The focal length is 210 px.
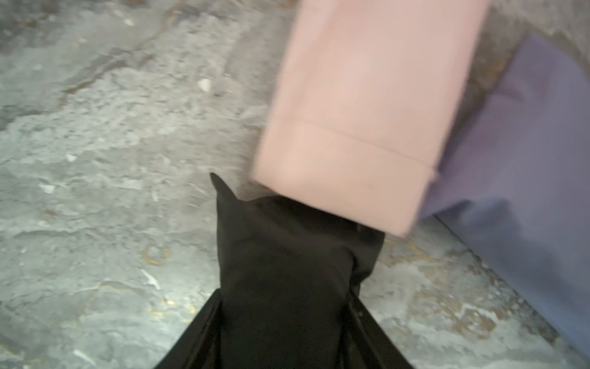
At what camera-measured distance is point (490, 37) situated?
10.3 centimetres

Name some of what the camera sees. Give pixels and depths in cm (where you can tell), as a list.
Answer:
- flat pink sleeve (360, 112)
- lavender sleeve (526, 160): 7.3 cm

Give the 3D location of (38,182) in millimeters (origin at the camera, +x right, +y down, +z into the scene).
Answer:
(-129, 0, 108)

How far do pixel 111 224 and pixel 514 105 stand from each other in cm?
18.7

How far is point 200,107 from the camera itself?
107mm

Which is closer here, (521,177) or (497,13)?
(521,177)

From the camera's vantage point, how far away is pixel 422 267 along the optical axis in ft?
0.366

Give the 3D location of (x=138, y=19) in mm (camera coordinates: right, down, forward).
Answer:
(-73, -76, 104)

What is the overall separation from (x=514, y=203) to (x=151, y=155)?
157 millimetres

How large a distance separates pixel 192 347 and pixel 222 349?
0.016m

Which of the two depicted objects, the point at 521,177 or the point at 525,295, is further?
the point at 525,295

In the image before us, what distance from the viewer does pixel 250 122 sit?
0.107 metres

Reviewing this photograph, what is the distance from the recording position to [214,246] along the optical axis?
0.362ft

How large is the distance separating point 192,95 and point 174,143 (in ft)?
0.081

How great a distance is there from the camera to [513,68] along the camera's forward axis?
3.25 inches

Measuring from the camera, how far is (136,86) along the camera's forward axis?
10.6 centimetres

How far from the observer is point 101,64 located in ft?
0.345
